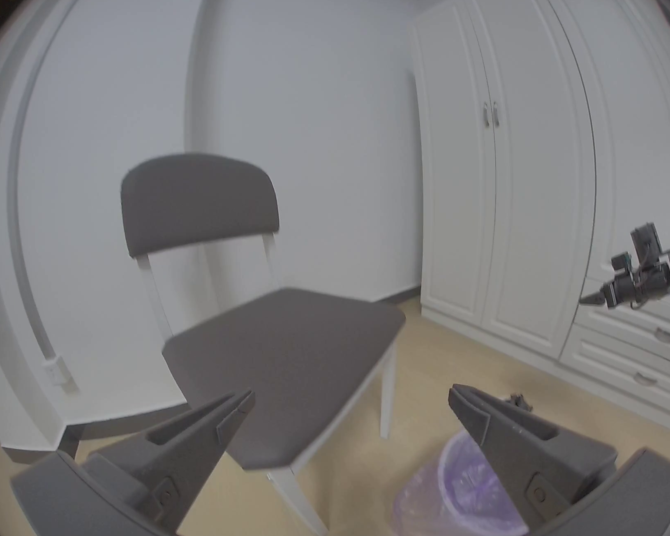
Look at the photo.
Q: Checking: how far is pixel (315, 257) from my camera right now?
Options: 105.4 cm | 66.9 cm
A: 105.4 cm
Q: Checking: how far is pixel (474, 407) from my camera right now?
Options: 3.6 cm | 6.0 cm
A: 6.0 cm
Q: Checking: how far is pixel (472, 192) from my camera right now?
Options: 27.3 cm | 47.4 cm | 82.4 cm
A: 82.4 cm
